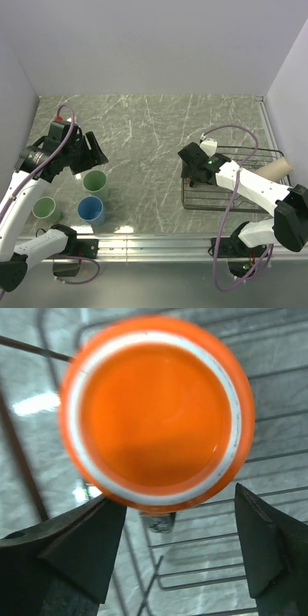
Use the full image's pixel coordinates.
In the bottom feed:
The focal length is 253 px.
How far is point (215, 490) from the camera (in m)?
0.109
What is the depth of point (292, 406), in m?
0.205
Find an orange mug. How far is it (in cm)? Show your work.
Pixel: (156, 410)
Edge pixels: (79, 351), (234, 476)
Span in pixels = √((234 - 79)² + (476 - 351)²) = 199 px
Physical span ≈ 7.9 cm
Distance from the camera = focal length × physical span / span in pixels = 253 × 7.9 / 199 = 10.0 cm
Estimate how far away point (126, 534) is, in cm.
24.0
